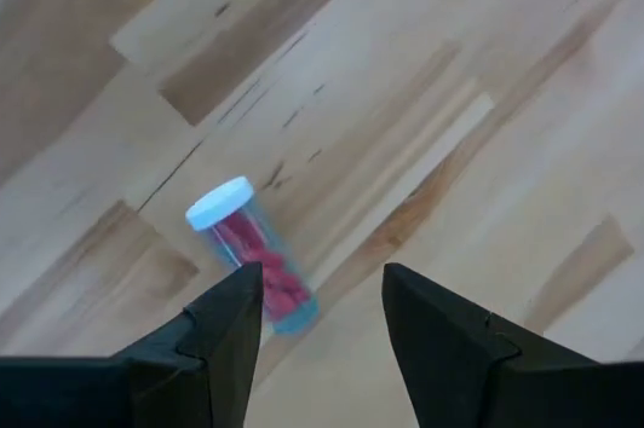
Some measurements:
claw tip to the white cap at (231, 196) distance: 2 inches
